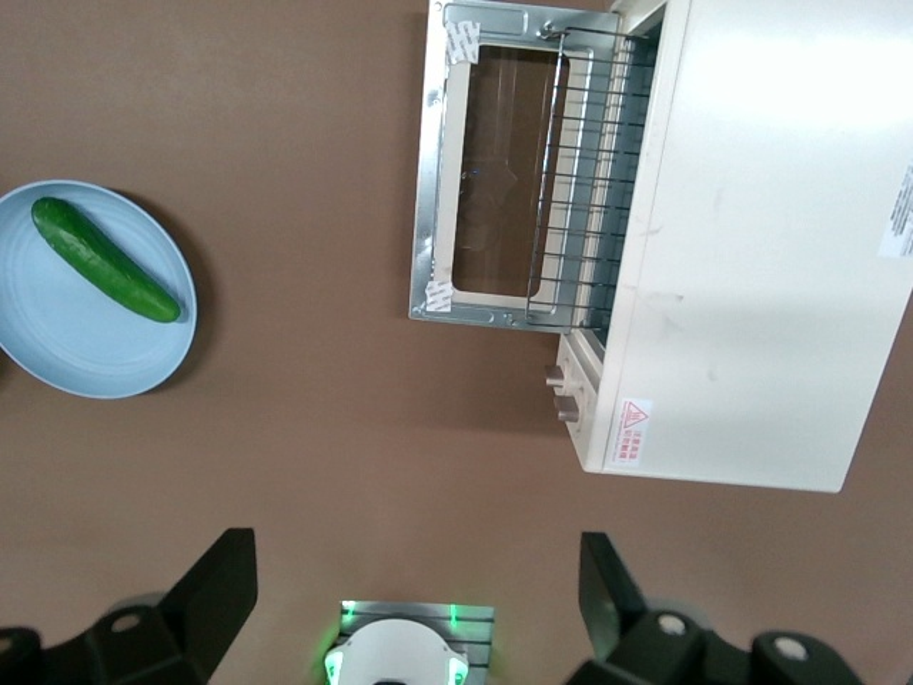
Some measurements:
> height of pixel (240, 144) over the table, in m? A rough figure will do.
roughly 0.00 meters
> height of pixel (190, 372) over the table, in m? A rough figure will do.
roughly 0.00 meters
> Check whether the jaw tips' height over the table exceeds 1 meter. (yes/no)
no
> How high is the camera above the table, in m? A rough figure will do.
roughly 0.57 meters
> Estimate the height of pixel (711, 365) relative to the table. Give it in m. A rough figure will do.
roughly 0.21 meters
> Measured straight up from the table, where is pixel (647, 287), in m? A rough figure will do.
roughly 0.21 meters
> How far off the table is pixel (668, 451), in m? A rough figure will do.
roughly 0.21 meters
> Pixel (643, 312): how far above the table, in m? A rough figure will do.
roughly 0.21 meters
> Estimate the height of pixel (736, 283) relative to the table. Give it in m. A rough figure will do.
roughly 0.21 meters
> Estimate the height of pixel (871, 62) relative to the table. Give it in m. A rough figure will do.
roughly 0.21 meters
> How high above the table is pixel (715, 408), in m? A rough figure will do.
roughly 0.21 meters
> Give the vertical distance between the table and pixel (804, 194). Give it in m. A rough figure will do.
roughly 0.21 meters
